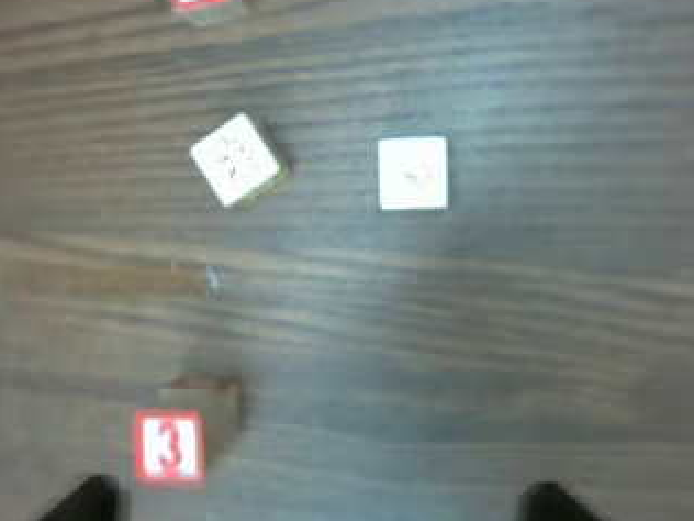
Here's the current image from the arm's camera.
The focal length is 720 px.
| grip width for the cream cube at (238,159) | 1.2 inches. |
